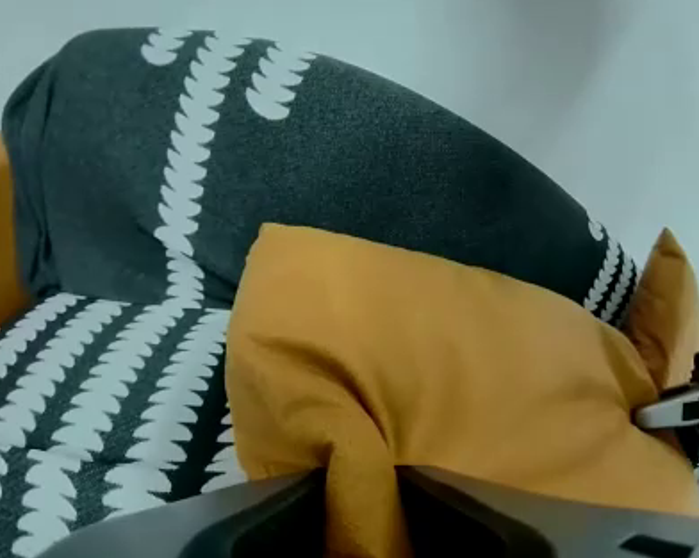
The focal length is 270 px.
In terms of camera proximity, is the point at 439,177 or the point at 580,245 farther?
the point at 580,245

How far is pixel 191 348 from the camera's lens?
0.808 feet

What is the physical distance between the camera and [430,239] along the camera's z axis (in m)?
0.285

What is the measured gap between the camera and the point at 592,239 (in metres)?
0.324

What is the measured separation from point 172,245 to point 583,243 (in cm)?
52.5

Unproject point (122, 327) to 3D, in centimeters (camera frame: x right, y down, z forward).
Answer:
(-24.7, 4.1, 24.2)

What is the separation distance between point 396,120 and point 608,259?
1.295 feet

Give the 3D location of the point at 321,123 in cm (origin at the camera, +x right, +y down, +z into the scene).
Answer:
(-2.7, -14.8, 24.6)

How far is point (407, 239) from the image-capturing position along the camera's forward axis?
0.282 m

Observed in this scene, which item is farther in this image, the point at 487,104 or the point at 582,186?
the point at 582,186

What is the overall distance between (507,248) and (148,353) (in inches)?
16.09

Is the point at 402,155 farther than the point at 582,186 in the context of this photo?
No

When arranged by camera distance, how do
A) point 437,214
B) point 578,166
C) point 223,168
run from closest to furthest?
point 223,168 → point 437,214 → point 578,166

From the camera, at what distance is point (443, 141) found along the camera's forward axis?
269 millimetres

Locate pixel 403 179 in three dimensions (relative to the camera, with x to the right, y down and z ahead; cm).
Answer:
(5.4, -10.2, 26.9)

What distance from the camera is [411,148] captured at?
26.4 centimetres

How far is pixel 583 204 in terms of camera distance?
0.354m

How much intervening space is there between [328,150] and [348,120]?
0.035 metres

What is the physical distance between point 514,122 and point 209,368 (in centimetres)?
46.0

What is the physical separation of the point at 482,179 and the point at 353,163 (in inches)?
5.61

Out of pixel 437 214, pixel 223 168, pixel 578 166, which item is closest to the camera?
pixel 223 168

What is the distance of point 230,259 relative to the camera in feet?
0.896

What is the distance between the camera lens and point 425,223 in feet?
0.919
